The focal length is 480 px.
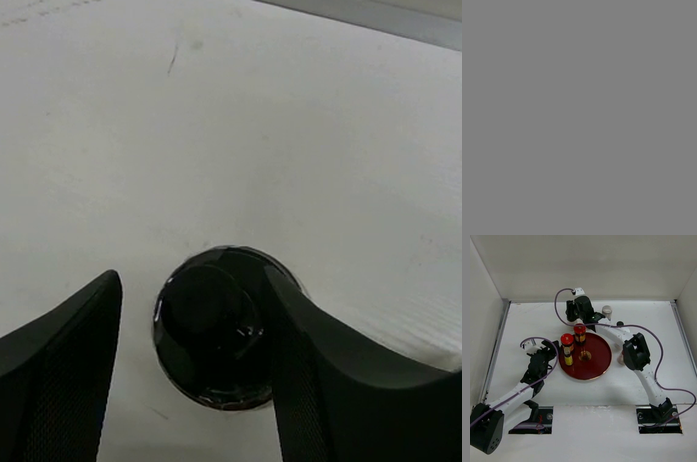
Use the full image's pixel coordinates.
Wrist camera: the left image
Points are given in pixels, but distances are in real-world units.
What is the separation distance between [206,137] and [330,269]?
11.7 centimetres

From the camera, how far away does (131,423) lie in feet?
0.89

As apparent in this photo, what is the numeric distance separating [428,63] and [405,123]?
1.71 inches

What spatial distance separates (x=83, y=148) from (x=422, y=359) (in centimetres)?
24.9

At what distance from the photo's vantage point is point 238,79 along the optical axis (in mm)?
321

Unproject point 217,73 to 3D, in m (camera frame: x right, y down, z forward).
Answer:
(-0.009, -0.108, 0.325)

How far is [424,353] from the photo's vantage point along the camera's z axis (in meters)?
0.26

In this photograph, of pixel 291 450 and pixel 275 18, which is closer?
pixel 291 450

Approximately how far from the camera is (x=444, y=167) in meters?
0.28

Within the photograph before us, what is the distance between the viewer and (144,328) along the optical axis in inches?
11.27

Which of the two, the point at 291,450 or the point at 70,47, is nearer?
the point at 291,450

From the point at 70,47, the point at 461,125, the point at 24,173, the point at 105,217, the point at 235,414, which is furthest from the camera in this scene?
the point at 70,47

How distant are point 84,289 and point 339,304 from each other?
177mm

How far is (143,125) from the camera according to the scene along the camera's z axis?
1.065ft

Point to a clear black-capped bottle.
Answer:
(216,324)

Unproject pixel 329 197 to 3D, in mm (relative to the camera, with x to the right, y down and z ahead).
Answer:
(58, -20, 287)

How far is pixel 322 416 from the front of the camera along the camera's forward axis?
76 mm

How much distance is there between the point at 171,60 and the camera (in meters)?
0.34
